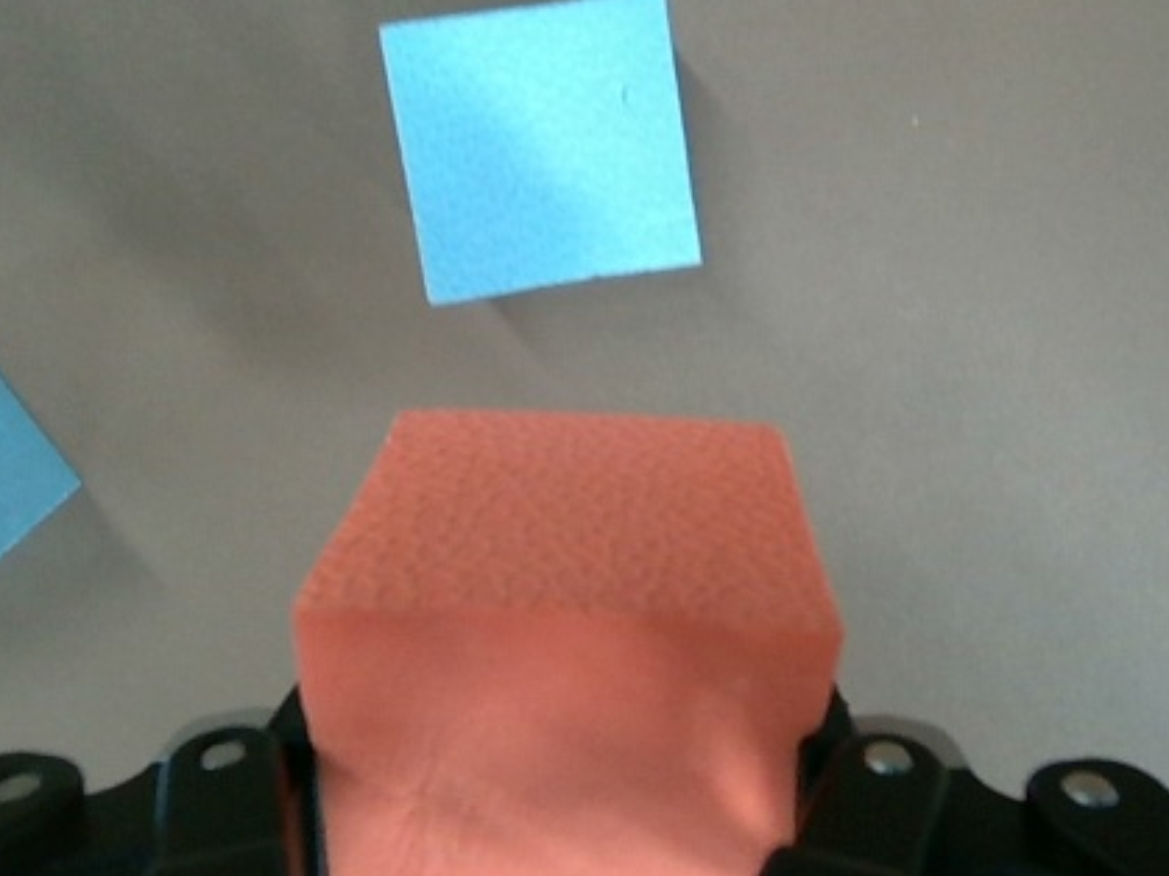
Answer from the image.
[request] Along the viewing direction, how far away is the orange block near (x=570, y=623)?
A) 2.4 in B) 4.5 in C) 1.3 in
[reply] B) 4.5 in
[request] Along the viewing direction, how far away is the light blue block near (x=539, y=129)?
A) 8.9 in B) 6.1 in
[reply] A) 8.9 in
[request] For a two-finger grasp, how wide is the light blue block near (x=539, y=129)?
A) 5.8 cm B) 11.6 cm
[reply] A) 5.8 cm
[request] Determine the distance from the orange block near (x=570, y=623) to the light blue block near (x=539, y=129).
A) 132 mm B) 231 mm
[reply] A) 132 mm
